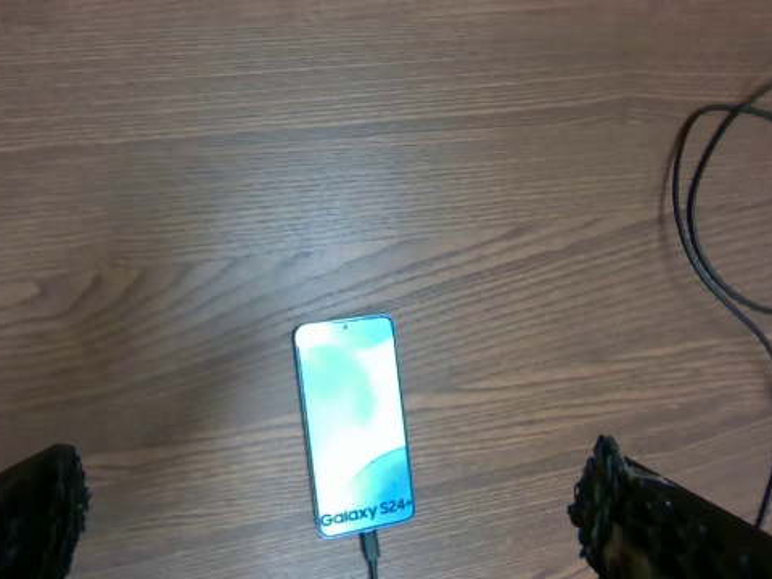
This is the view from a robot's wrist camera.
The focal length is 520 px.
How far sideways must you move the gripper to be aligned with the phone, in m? Right 0.012 m
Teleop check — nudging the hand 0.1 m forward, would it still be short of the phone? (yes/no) Yes
